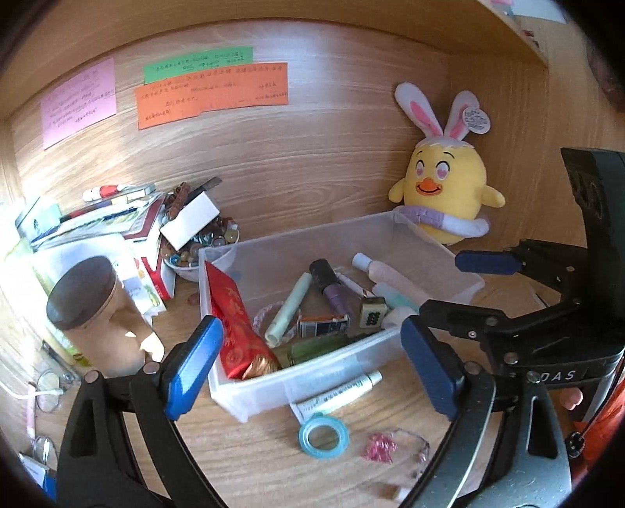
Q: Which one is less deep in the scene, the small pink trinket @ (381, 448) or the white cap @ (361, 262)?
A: the small pink trinket
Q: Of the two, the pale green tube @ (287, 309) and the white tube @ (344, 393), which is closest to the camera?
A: the white tube
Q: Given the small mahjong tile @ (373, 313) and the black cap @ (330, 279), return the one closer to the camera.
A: the small mahjong tile
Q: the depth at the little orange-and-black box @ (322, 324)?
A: 226 millimetres
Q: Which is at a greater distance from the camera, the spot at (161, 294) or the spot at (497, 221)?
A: the spot at (497, 221)
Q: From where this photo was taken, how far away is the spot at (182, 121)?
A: 248 millimetres
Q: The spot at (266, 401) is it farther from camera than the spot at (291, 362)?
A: no
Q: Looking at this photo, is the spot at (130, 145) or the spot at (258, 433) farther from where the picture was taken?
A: the spot at (130, 145)
